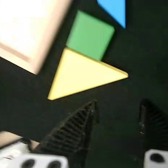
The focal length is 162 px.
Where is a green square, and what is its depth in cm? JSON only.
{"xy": [90, 33], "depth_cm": 14.9}
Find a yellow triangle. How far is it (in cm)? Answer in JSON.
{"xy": [83, 75], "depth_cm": 17.5}
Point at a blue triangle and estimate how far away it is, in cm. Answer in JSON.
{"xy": [113, 8], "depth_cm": 14.0}
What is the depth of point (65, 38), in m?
0.160
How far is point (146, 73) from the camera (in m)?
0.173
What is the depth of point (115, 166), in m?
0.250
